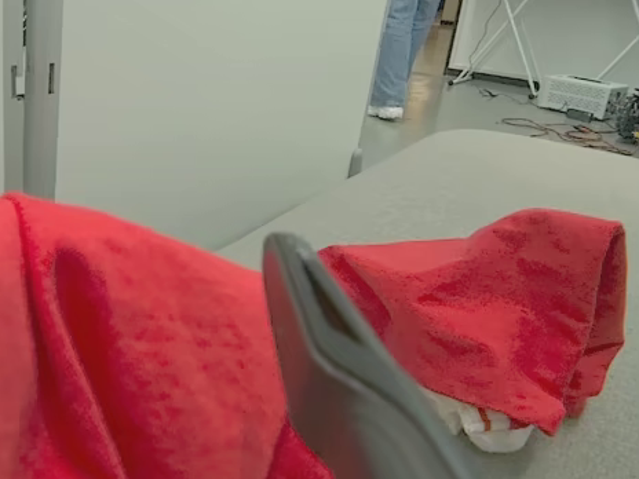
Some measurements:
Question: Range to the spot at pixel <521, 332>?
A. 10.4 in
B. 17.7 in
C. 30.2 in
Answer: B

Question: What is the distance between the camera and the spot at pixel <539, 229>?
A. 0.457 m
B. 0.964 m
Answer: A

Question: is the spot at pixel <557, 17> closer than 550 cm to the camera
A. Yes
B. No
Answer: A

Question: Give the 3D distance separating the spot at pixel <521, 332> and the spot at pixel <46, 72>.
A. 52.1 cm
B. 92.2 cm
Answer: A

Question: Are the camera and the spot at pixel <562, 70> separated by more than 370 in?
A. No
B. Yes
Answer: A

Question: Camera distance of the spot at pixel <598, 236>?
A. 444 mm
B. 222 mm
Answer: A

